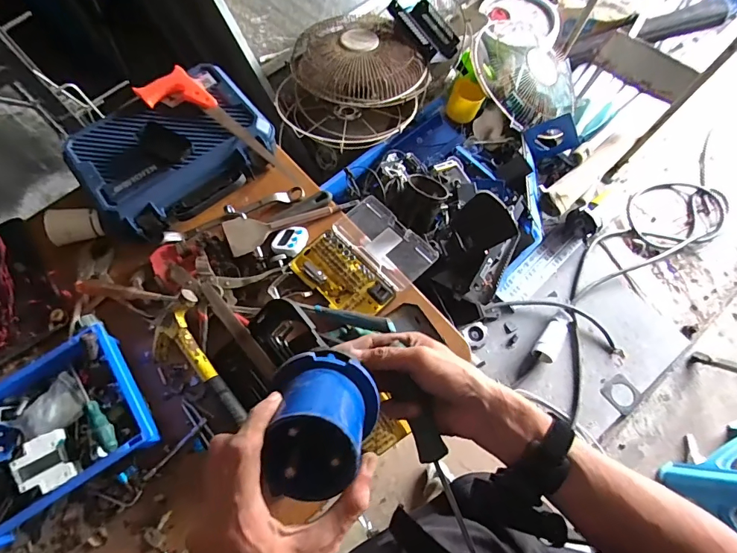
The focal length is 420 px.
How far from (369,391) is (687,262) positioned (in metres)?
1.845

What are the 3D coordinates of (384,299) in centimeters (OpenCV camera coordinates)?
(2.8, 4.1, 76.9)

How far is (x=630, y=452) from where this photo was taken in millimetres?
1365

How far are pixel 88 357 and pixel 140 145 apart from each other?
1.262 feet

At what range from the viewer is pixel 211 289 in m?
0.740

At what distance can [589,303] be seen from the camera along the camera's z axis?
62.62 inches

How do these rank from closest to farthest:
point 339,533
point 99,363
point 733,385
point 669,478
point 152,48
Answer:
point 339,533 → point 99,363 → point 669,478 → point 733,385 → point 152,48

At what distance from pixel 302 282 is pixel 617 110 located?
1472 mm

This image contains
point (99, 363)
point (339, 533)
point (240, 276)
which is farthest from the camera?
point (240, 276)

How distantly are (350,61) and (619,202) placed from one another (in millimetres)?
1241

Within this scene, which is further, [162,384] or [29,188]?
[29,188]

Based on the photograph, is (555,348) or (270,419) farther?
(555,348)

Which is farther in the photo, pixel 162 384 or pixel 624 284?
pixel 624 284

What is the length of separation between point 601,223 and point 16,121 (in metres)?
1.864

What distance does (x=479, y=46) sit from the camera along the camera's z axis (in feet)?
4.875

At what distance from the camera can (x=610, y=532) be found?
13.49 inches

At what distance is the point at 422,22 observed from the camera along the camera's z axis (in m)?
1.470

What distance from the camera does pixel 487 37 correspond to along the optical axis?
4.862ft

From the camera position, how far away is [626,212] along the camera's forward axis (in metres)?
1.748

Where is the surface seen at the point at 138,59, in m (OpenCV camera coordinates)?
(-0.886, -0.838, 1.633)

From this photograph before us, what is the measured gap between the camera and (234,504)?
25.1 centimetres

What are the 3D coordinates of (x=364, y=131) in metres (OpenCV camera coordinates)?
(-0.015, -0.480, 1.400)

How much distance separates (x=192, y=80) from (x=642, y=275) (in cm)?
168.2
